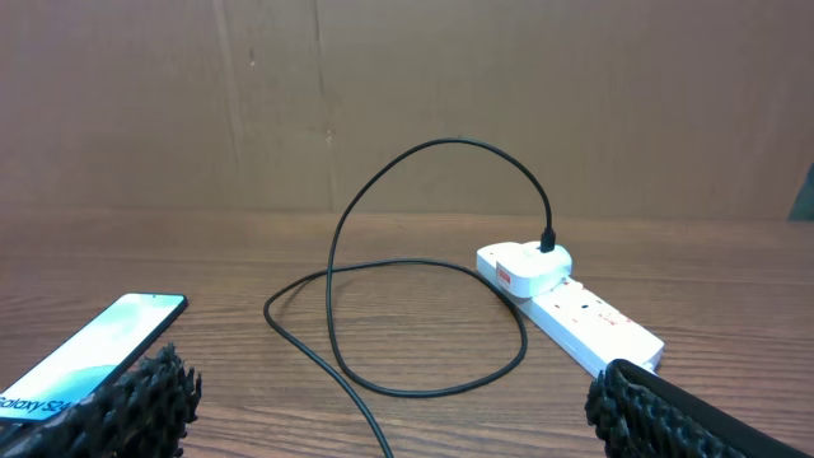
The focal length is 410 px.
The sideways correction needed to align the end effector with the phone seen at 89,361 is 0.271 m to the left.
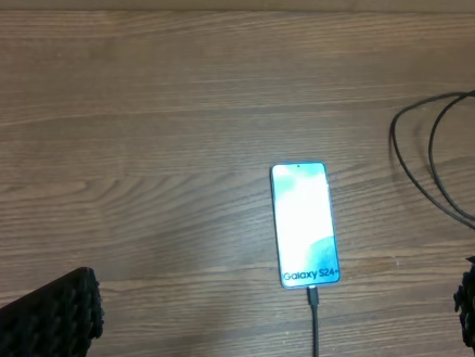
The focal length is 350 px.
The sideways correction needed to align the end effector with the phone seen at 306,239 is 0.046 m to the right.
